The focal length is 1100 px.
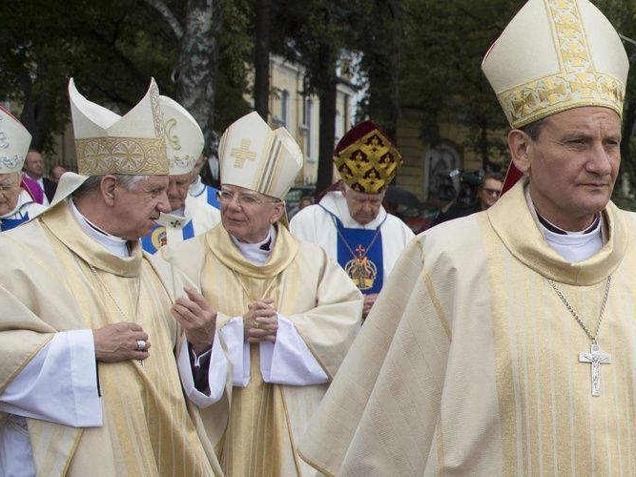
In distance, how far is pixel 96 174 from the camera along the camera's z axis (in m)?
4.57

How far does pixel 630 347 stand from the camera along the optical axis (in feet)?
10.6

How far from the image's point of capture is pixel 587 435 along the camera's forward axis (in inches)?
123

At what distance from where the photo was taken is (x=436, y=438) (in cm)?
328

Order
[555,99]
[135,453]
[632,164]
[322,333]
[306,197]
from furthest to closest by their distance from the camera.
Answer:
[632,164]
[306,197]
[322,333]
[135,453]
[555,99]

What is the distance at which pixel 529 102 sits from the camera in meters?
3.36

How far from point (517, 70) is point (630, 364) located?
961 mm

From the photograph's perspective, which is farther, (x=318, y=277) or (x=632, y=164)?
(x=632, y=164)

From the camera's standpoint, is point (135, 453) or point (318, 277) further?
point (318, 277)

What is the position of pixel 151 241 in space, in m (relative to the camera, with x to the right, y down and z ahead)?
(-1.13, 0.02, 7.46)

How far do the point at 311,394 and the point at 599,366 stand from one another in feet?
8.94

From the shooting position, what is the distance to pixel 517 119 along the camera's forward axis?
11.2ft

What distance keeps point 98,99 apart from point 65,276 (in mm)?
15901

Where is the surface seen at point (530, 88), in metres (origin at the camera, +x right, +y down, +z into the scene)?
(0.65, -0.46, 3.35)

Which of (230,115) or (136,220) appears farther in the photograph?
(230,115)

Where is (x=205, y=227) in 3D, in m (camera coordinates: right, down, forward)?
(-0.81, -0.08, 7.94)

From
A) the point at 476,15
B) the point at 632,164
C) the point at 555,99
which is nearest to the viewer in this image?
the point at 555,99

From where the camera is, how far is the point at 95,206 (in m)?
4.52

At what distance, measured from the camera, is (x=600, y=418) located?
124 inches

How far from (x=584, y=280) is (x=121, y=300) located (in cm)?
200

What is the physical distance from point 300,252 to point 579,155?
9.60 feet

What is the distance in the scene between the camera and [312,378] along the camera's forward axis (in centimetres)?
568

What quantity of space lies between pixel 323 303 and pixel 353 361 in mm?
2209
